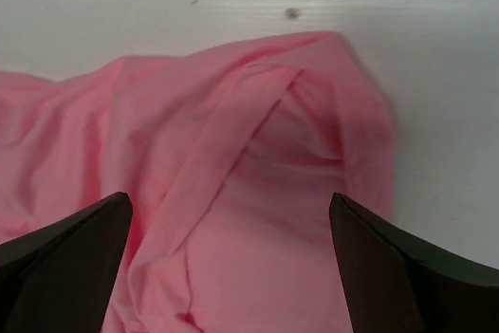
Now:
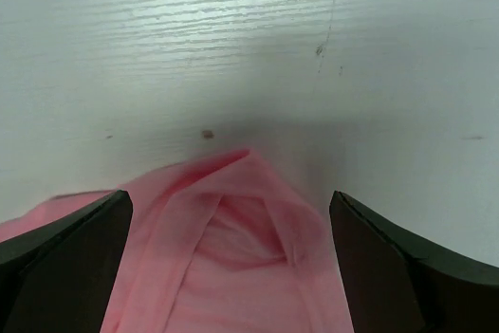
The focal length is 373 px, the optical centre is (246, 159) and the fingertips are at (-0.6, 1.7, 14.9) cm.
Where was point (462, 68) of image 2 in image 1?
out of view
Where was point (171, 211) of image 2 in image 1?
[239, 86]
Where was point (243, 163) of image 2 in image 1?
[322, 45]
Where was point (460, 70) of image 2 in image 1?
out of view
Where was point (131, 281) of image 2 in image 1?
[187, 152]
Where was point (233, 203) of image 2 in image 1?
[303, 89]
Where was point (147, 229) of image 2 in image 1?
[212, 102]
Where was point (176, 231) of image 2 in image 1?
[239, 109]
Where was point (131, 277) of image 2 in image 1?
[187, 147]
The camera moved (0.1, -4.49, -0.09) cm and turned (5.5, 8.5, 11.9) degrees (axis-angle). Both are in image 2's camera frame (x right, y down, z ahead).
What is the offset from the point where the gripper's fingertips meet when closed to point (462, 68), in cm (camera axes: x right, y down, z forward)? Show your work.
Match in image 1: out of view, so can't triangulate
Depth ≈ 18.7 cm
Right of the camera ≈ 11.0 cm
Down from the camera ≈ -4.6 cm
Offset = (right, down, depth) - fingertips = (11.0, -4.6, 18.7) - (-0.6, 1.7, 14.9) = (11.6, -6.3, 3.8) cm
Is that point where the fingertips would close? no
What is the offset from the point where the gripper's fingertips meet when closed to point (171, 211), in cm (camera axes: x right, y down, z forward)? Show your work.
Match in image 1: (239, 86)
Lens distortion: small
Corrected for the turn = (239, 86) rotated by (-5.5, -8.5, -11.9) degrees = (173, 130)
Disparity in y = 130 - 211 = -81 px
Pixels from centre = 130 - 159 = -29 px
Depth = (focal length × move down - pixels from centre × move ahead) / disparity = (373 × (-4.49) - (-29) × (-0.09)) / (-81) = (-1674.77 - 2.61) / (-81) = -1677.38 / (-81) = 20.7 cm
Right of the camera = (x - centre x) × depth / focal length = (171 - 246) × 20.7 / 373 = -4.2 cm
Down from the camera = (y - centre y) × depth / focal length = (211 - 159) × 20.7 / 373 = 2.9 cm
Offset = (right, down, depth) - fingertips = (-4.2, 2.9, 20.7) - (-0.6, 1.7, 14.9) = (-3.6, 1.2, 5.8) cm
Is that point where the fingertips would close? no
